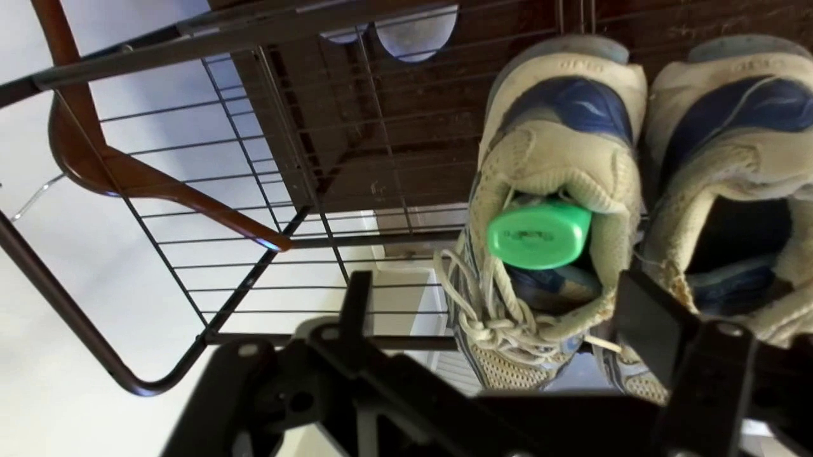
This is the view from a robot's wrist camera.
(1) Sanity check: how long is the green bottle located at (539, 235) really? Use a full sentence.
Solution: Measured along its longest side, the green bottle located at (539, 235) is about 4.1 cm.
(2) In the real world, how wide is the green bottle located at (539, 235)? Use a full sentence.
Solution: The real-world width of the green bottle located at (539, 235) is close to 2.9 cm.
(3) Depth to the raised end rail located at (143, 387), please. Use a full sentence.
Solution: The estimated depth of the raised end rail located at (143, 387) from the camera is 43.7 cm.
(4) the depth at the matching sneaker located at (743, 137)? Use a full sentence.
Solution: In this image, the depth of the matching sneaker located at (743, 137) is roughly 19.2 cm.
